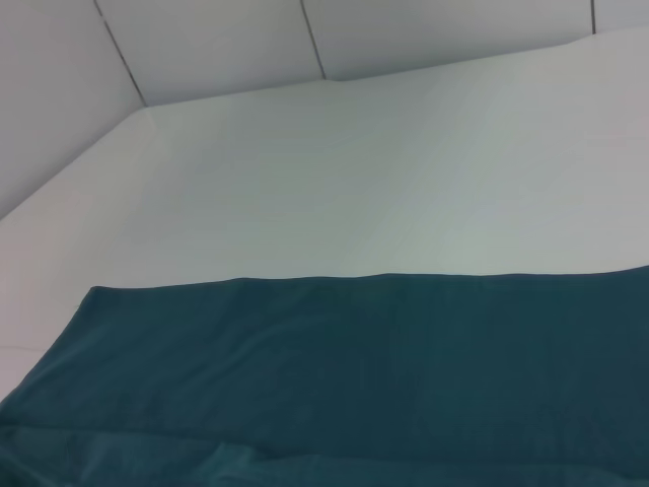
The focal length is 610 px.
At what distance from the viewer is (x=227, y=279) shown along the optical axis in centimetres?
57.5

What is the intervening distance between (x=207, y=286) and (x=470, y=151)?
0.971 ft

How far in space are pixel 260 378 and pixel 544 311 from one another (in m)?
0.206

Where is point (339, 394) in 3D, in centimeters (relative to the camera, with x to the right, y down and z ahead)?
(0.6, 10.0, 41.4)

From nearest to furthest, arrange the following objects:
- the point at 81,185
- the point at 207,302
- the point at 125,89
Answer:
the point at 207,302
the point at 81,185
the point at 125,89

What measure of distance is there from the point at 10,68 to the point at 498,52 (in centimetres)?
69.2

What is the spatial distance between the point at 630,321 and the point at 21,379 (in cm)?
49.3

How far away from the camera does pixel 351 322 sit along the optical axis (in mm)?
470

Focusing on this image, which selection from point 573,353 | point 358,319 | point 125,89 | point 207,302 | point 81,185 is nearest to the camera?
point 573,353

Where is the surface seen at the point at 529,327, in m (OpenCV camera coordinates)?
(0.133, 0.055, 0.412)

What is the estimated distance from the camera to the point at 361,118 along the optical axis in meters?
0.783

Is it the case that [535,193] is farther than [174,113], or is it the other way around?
[174,113]

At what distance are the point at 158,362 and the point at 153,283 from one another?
0.421ft

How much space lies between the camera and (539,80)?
70.7cm

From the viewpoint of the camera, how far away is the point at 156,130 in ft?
3.319

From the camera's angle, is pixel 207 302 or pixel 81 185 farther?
pixel 81 185

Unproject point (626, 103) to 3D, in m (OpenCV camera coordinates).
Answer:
(0.290, -0.139, 0.610)

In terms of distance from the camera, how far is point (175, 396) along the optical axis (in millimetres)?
463

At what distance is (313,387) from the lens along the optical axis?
0.427 metres

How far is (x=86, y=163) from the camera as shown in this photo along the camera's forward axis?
0.980 meters

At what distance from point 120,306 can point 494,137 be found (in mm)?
411

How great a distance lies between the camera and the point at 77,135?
1020 mm

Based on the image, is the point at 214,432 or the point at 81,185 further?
the point at 81,185
